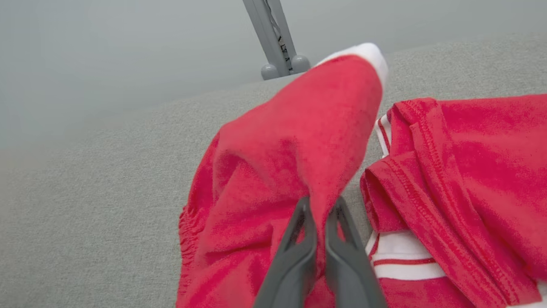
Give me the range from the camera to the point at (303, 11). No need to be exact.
62 cm
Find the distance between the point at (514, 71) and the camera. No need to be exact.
28 cm
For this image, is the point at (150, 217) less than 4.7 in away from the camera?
no
